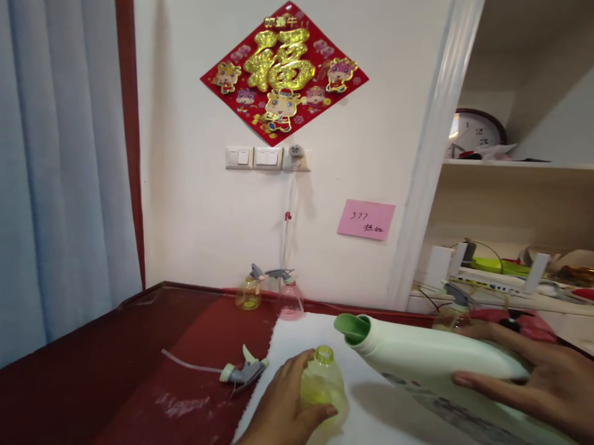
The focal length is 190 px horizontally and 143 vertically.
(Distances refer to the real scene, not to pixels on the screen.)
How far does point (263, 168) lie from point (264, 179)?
4.0cm

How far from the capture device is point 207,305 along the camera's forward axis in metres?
0.59

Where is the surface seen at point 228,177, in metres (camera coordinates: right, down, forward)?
(-0.207, -0.184, 0.579)

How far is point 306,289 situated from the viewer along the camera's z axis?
64.6 centimetres

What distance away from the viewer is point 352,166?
55.9 centimetres

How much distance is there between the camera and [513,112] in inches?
31.16

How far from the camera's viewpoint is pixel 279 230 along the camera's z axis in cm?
59.8

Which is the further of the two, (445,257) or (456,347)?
(445,257)

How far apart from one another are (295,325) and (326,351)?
0.25m

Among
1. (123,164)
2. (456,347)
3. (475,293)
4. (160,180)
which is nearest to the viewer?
(456,347)

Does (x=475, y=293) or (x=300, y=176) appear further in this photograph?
(x=475, y=293)

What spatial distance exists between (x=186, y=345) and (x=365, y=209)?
2.052ft

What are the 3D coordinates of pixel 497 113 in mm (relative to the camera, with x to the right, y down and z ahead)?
(1171, -845, 1208)

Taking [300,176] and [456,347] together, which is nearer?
[456,347]

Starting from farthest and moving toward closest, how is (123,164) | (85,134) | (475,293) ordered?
(475,293)
(123,164)
(85,134)

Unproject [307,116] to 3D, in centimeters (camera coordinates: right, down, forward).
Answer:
(2.6, -38.2, 53.1)

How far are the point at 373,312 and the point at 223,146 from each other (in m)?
0.80

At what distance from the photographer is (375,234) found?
58.7cm

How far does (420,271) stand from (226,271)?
26.57 inches

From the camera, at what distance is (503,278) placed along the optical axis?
74.3 cm

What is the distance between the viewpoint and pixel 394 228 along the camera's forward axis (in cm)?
58.1

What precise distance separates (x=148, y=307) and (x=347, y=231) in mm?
672

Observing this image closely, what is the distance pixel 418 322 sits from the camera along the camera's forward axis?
2.002 feet
